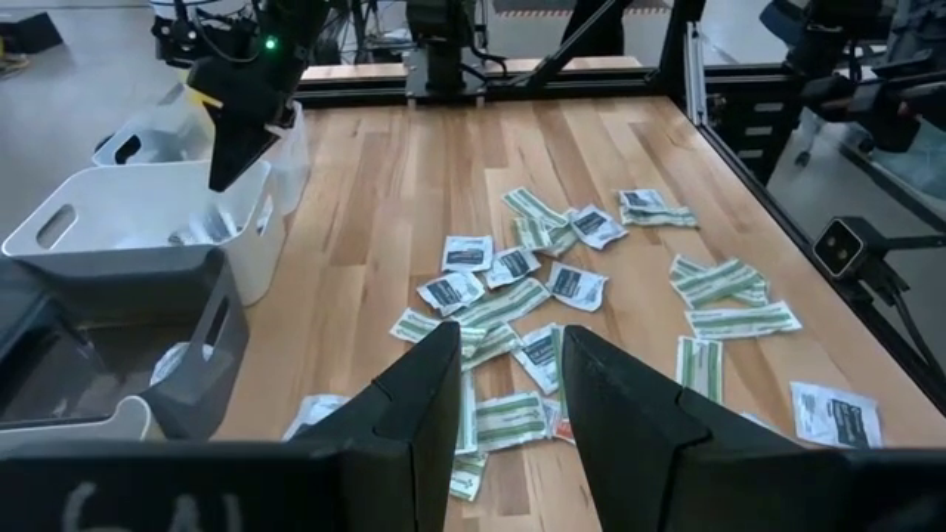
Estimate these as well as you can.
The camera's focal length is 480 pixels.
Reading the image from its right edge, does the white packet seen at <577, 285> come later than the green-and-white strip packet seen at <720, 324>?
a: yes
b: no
a: yes

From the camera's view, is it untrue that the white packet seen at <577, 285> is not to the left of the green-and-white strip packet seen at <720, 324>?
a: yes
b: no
a: yes

